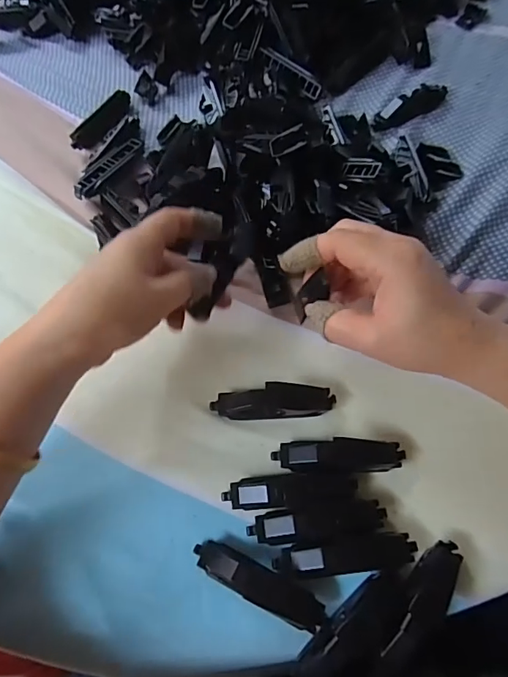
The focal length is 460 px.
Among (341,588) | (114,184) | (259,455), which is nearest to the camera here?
(341,588)

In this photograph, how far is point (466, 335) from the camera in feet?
0.81

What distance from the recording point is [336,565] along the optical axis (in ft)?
0.86

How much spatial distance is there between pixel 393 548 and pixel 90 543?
0.18 metres

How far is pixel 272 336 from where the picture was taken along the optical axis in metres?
0.33

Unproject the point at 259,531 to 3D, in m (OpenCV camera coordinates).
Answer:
(0.003, 0.115, 0.277)

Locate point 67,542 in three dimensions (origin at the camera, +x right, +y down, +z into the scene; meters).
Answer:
(-0.114, 0.124, 0.283)

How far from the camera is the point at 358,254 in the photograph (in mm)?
258

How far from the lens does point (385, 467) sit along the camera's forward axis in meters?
0.29

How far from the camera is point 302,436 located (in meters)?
0.31

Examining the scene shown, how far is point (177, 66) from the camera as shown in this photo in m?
0.46

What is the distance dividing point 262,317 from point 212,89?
24.3 centimetres

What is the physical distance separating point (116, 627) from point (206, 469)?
0.10m

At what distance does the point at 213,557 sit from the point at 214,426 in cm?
8.0

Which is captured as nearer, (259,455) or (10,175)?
(259,455)

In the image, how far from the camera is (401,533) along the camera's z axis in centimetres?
27.5

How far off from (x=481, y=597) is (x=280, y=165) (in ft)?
1.06

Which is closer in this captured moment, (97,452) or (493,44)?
(97,452)

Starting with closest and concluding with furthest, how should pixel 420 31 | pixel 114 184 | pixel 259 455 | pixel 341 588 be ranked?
pixel 341 588 < pixel 259 455 < pixel 114 184 < pixel 420 31

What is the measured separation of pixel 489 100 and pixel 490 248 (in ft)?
0.58

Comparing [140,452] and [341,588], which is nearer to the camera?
[341,588]

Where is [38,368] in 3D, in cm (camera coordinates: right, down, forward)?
(-10.5, 1.5, 22.7)

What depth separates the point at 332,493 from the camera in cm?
27.8
